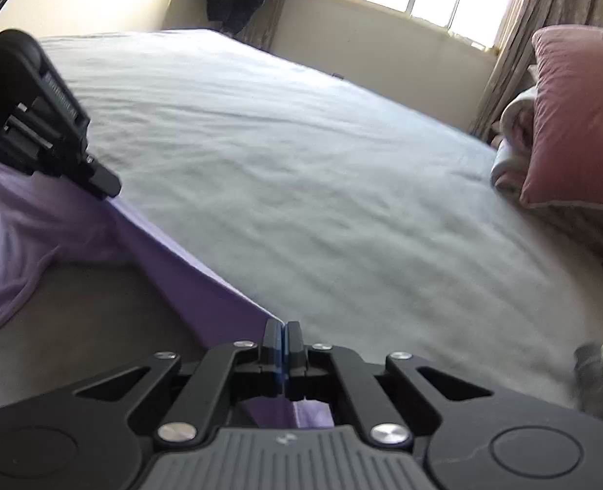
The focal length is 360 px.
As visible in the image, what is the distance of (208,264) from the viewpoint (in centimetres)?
29.6

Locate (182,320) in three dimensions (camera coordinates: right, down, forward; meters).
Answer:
(-0.082, 0.053, 0.239)

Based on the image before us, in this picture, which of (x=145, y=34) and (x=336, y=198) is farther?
(x=145, y=34)

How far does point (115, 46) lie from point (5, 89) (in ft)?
3.634

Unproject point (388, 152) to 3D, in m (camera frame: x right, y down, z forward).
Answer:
(0.182, -0.192, 0.727)

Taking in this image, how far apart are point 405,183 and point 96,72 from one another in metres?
0.714

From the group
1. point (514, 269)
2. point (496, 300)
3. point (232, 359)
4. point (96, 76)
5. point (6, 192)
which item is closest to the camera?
point (232, 359)

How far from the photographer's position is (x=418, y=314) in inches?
12.80

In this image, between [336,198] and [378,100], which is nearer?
[336,198]

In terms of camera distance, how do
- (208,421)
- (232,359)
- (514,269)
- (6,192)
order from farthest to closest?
(514,269) → (6,192) → (232,359) → (208,421)

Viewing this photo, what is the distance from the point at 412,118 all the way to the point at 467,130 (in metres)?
1.112

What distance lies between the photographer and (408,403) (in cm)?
7.3

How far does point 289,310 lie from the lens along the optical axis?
0.282 meters

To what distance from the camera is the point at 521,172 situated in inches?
30.28

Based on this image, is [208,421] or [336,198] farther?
[336,198]

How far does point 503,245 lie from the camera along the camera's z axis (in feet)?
1.694

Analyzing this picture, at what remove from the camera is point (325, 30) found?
232.6 cm

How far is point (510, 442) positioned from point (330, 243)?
1.087 ft

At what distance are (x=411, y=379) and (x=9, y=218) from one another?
13.40 inches

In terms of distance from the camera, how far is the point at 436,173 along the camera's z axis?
715 millimetres

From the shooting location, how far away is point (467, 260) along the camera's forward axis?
440 mm

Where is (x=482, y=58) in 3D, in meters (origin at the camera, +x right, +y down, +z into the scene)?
(1.222, -1.226, 1.963)

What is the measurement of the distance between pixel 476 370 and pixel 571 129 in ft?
1.920
